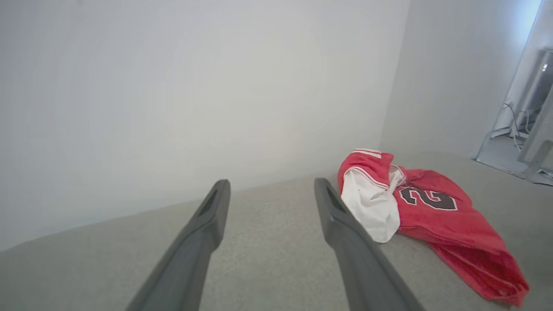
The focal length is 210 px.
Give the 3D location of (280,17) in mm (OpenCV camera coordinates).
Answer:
(11, -339, 477)

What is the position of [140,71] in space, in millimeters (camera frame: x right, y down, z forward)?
(-261, -180, 399)

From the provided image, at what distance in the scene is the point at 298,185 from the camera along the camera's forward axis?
1.434 feet

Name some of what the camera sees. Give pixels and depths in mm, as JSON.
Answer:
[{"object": "garment", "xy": [431, 216], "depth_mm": 299}]

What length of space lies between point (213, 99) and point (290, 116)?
0.704 feet

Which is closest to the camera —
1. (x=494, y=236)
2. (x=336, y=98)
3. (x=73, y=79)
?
(x=494, y=236)

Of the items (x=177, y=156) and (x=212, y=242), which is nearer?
(x=212, y=242)

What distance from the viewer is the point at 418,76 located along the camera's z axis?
758mm

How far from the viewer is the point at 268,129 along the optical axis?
1.907ft

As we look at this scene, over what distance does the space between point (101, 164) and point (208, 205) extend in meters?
0.488

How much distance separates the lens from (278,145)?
2.019 ft

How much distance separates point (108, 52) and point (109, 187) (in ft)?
0.929

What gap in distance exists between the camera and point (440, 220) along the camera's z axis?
11.44 inches

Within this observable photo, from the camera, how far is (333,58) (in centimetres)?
58.1

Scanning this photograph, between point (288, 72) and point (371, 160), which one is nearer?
point (371, 160)

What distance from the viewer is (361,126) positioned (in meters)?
0.737

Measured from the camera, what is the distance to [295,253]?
27.5 centimetres

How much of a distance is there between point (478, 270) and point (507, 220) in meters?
0.177
